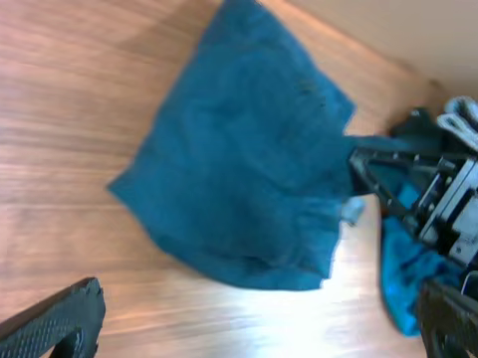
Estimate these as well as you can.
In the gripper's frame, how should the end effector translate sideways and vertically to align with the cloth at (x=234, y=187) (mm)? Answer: Left by 27 mm, down by 78 mm.
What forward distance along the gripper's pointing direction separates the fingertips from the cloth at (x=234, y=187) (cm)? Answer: 21.8 cm.
